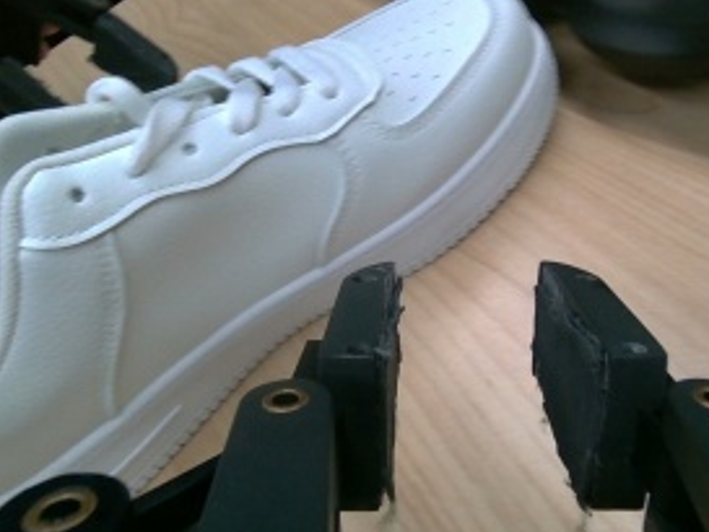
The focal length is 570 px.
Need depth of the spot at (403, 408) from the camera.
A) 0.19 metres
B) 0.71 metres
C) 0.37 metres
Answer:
A
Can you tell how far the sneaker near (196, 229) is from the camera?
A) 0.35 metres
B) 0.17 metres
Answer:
B
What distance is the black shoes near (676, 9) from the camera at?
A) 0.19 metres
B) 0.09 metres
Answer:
A
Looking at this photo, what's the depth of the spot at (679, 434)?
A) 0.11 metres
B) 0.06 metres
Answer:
B
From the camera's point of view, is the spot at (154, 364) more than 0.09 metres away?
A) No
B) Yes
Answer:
B
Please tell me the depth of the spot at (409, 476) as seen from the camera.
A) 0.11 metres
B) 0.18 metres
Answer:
B
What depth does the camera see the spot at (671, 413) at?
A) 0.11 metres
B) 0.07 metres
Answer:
B
